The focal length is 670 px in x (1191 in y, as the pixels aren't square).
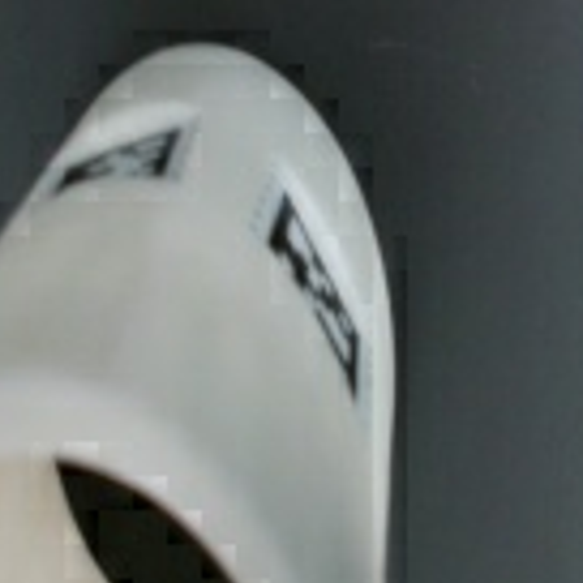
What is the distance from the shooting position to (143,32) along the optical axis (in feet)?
0.519

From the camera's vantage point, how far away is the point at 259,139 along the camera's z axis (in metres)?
0.104

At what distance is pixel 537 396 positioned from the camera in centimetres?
16.5

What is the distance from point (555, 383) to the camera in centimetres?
16.5

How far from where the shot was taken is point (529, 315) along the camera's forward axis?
6.42 inches

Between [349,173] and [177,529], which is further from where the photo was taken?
[349,173]

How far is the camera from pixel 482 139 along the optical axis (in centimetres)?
15.8

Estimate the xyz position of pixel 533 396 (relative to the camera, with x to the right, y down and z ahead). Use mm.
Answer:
(60, 15, 166)

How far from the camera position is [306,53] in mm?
157

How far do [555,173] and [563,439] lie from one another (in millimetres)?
38

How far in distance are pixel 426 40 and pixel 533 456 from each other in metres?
0.064

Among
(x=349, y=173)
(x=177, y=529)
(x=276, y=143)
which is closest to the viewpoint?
(x=276, y=143)

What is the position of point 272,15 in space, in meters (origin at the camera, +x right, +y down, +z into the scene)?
(-0.004, -0.036, 0.157)

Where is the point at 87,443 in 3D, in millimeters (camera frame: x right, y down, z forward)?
(-20, 8, 66)

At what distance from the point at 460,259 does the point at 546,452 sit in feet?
0.118

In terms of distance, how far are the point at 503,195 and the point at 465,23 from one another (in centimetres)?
2.4

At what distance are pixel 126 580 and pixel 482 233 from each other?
3.62 inches

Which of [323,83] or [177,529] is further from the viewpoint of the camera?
[323,83]

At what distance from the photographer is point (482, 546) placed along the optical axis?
17.1 centimetres

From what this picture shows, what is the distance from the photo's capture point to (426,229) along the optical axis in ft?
0.530

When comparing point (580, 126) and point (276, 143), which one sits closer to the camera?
point (276, 143)

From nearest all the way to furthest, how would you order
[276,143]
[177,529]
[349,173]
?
[276,143], [177,529], [349,173]
